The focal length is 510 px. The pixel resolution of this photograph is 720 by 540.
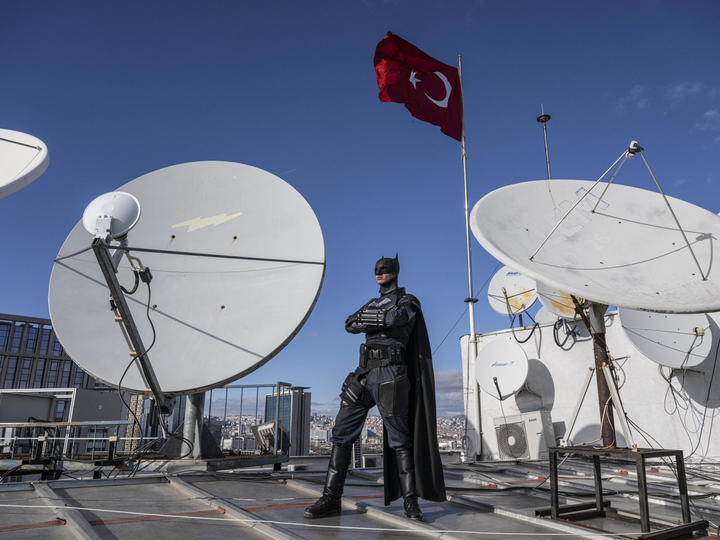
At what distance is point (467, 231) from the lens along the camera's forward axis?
14.3 m

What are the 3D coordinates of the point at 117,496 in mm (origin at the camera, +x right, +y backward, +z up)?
(-1927, -4070, -1799)

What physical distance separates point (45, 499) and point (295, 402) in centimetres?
944

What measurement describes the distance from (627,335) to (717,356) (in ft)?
8.07

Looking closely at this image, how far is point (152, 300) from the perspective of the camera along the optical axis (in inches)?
254

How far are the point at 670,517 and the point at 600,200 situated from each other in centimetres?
328

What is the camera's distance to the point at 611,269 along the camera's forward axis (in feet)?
15.5

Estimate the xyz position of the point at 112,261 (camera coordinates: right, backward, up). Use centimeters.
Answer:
(-218, -452, 8)

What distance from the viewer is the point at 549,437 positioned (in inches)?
482

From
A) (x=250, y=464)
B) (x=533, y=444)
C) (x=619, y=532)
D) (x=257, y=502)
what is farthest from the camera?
(x=533, y=444)

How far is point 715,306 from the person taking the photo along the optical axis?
3570 millimetres

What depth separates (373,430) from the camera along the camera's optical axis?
14542 mm

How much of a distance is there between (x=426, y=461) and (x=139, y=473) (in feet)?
12.9

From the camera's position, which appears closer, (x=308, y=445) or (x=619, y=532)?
(x=619, y=532)

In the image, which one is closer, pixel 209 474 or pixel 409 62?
pixel 209 474

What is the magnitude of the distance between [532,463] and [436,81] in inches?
460

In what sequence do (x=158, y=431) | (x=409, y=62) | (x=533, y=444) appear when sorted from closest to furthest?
(x=158, y=431) < (x=533, y=444) < (x=409, y=62)

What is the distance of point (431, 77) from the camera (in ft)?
51.5

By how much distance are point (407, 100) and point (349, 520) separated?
13695 millimetres

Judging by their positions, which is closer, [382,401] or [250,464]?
[382,401]

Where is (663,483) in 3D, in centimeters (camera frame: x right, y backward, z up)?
(356, -587, -250)

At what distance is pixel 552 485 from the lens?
11.7ft

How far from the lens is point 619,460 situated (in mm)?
10079
